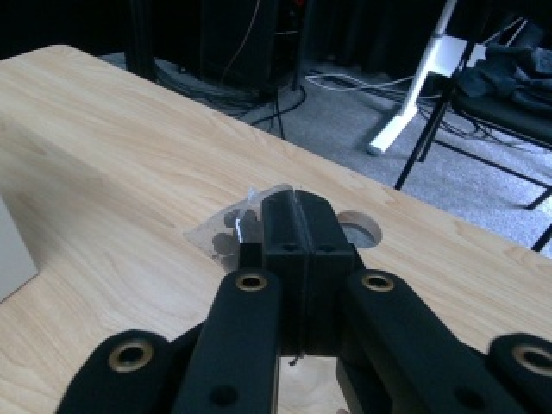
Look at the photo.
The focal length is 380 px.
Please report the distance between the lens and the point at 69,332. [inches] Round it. Its depth is about 10 inches.
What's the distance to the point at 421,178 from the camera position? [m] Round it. Roughly 1.46 metres.
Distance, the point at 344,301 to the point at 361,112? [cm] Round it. Straight line: 184 centimetres.
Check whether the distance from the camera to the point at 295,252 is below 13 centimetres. yes
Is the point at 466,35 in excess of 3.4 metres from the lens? no
